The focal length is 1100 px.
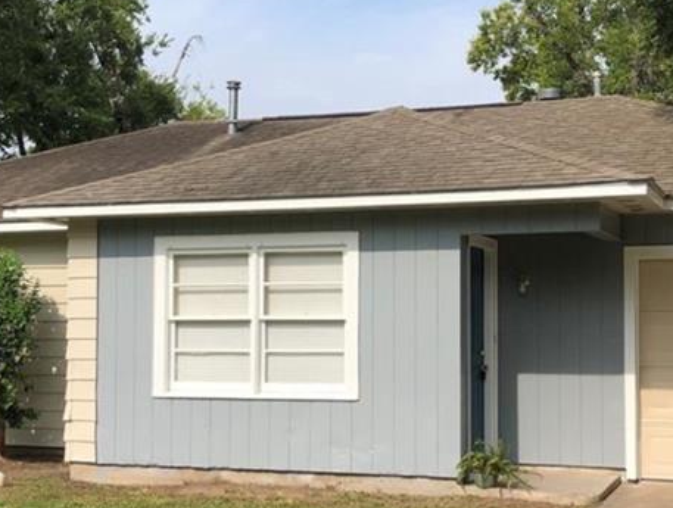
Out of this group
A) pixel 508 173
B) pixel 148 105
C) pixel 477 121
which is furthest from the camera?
pixel 148 105

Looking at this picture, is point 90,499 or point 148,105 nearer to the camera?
point 90,499

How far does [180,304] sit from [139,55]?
84.1 ft

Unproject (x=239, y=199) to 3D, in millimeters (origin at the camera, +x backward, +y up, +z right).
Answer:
(-9634, 471, -843)

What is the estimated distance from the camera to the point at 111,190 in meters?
10.4

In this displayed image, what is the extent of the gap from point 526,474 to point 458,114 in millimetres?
5573

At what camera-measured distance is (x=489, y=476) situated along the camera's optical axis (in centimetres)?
912

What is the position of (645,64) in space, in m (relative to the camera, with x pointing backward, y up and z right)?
(-30.31, 5.19, 8.47)

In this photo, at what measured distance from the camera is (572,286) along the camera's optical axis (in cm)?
1028

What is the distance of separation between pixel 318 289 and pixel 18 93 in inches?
651

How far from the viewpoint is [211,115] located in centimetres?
4496

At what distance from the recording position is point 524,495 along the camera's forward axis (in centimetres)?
889

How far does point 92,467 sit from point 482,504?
3.82 metres

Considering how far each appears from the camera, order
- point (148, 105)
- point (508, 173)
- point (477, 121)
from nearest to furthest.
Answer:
point (508, 173) → point (477, 121) → point (148, 105)

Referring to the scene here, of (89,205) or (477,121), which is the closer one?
(89,205)

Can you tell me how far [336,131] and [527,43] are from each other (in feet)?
76.7

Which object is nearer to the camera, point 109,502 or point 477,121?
point 109,502

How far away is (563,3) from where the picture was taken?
105 feet

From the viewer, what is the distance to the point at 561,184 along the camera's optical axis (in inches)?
340

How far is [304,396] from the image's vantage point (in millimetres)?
9697

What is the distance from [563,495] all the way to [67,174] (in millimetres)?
7959

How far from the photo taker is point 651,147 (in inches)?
425

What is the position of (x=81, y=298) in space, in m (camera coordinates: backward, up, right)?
(-10.57, -0.42, -2.43)
